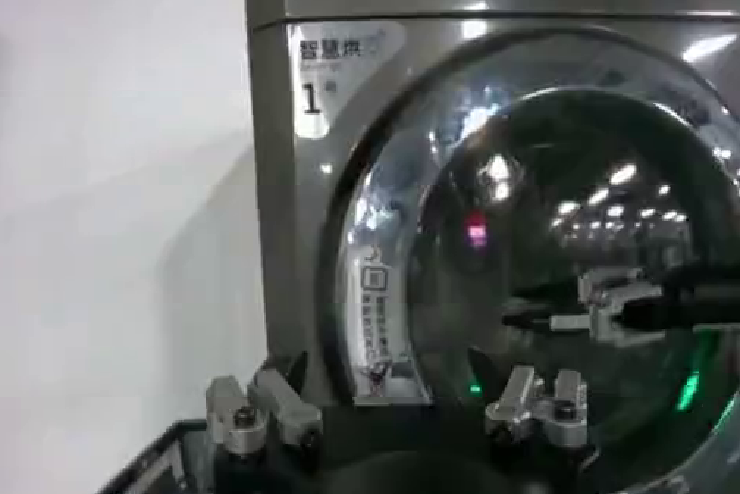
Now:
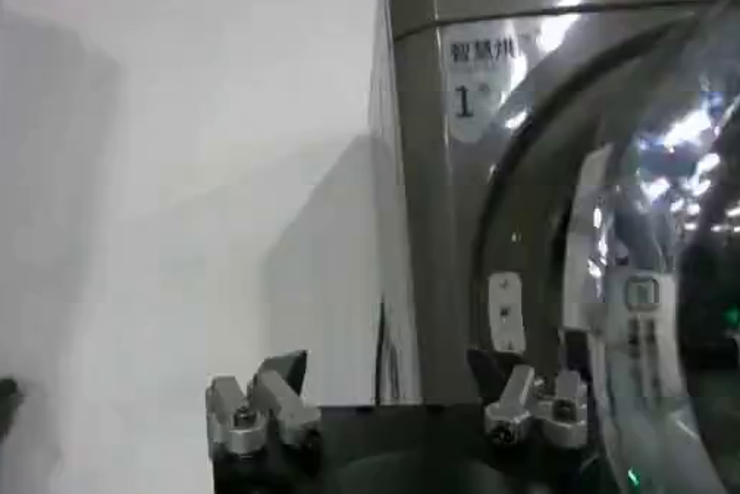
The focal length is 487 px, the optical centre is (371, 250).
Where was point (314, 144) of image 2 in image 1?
[219, 137]
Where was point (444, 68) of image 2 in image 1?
[292, 64]
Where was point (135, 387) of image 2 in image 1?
[21, 386]
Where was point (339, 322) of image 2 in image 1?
[242, 316]
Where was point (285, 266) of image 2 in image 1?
[186, 260]
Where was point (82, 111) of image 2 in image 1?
out of view
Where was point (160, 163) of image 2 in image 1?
[52, 151]
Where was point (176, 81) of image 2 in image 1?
[71, 65]
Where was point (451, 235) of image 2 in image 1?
[297, 228]
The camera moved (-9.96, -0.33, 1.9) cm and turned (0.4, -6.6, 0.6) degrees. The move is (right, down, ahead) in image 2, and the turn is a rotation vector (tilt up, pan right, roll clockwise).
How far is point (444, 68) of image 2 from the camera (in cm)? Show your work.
Match in image 1: (292, 64)
Lens distortion: small
Without the rotation = (292, 64) rotated by (-0.4, 6.6, -0.6) degrees = (347, 71)
Disparity in x = 347 - 444 = -97 px
Pixels from centre = 347 - 371 = -24 px
Depth = (focal length × move right - pixels from centre × move ahead) / disparity = (487 × (-9.96) - (-24) × 1.9) / (-97) = (-4850.52 - (-45.6)) / (-97) = -4804.92 / (-97) = 49.5 cm
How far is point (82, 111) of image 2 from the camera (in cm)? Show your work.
Match in image 1: out of view, so can't triangulate
Estimated depth ≈ 122.1 cm
